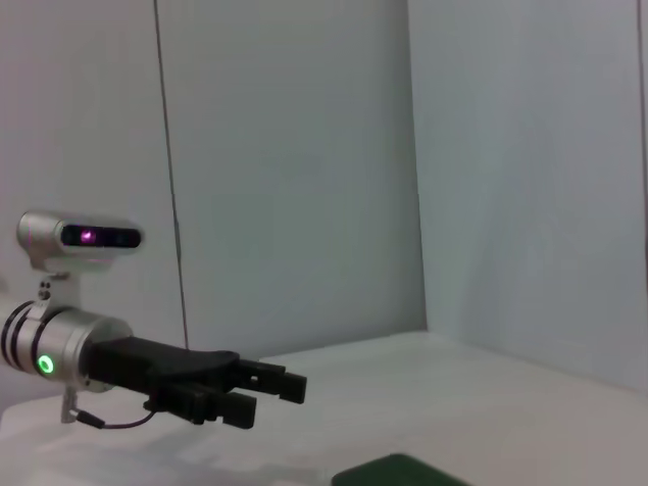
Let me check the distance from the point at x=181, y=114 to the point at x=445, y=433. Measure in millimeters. Roughly 499 millimeters.
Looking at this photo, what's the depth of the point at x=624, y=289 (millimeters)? Roughly 618 millimeters.
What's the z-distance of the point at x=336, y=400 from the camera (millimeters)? Roughly 691 millimeters.
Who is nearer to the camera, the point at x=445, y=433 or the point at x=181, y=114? The point at x=445, y=433.
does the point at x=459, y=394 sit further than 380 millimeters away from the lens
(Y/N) Y.
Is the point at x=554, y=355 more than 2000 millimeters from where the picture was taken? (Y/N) N.
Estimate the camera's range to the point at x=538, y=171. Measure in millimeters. Roughly 707 millimeters.
